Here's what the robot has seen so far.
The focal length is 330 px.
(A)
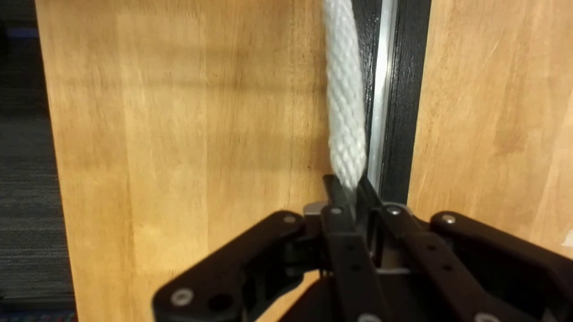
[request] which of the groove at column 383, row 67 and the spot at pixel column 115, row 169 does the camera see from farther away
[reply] spot at pixel column 115, row 169
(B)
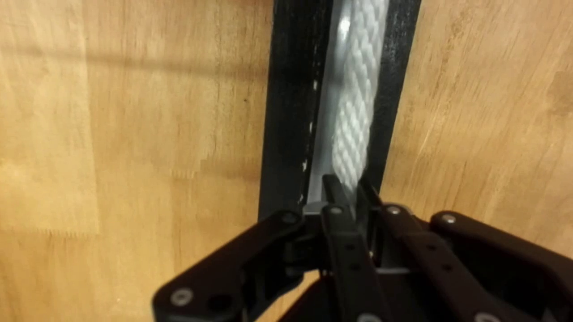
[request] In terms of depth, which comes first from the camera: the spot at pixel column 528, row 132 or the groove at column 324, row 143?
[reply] groove at column 324, row 143
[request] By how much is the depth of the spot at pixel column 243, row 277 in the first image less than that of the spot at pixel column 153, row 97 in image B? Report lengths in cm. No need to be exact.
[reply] 13
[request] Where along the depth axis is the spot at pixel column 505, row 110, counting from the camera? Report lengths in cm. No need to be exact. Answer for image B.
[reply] 23
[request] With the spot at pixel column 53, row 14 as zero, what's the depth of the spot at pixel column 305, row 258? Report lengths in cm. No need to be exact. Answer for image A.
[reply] -16
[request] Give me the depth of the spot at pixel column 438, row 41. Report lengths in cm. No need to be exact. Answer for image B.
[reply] 21
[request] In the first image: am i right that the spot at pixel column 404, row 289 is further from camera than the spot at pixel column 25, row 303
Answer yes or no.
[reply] no
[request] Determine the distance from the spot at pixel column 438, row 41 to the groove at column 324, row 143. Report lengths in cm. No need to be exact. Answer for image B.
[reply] 11
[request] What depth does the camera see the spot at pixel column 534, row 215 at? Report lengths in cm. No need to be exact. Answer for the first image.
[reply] 39
